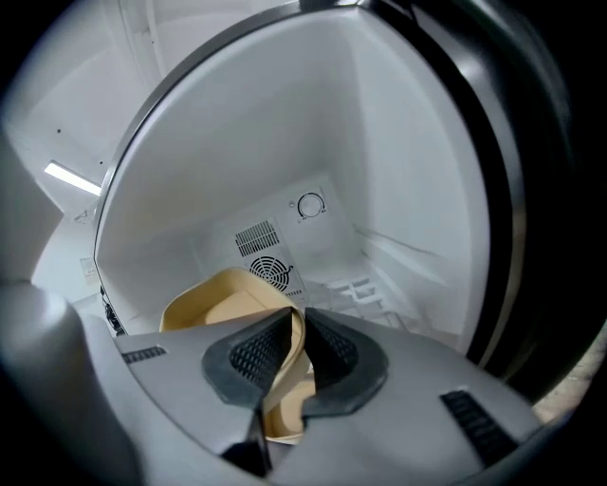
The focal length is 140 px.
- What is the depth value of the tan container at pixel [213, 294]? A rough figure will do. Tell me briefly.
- Maybe 156 millimeters.
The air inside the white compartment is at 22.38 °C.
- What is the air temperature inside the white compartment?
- The air inside the white compartment is at 22.38 °C.
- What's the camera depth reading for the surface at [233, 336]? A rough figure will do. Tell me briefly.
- Its depth is about 64 millimeters.
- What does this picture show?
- A gripper with dark textured fingertips holds the rim of a tan container in front of an open, white-walled compartment with vents at the back.
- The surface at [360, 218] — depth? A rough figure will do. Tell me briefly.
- That's 151 millimeters.
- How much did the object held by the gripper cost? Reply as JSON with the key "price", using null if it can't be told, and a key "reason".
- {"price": null, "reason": "The photo can't show what the object cost."}
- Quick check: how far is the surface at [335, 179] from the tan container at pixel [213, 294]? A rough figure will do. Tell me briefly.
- Close to 235 millimeters.
